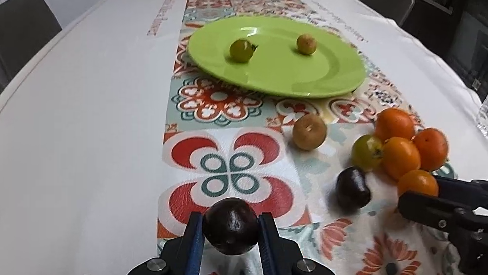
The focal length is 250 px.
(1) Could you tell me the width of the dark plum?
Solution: About 2.6 cm.
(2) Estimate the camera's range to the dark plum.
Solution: About 10.7 cm.
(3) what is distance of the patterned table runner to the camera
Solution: About 17.5 cm.
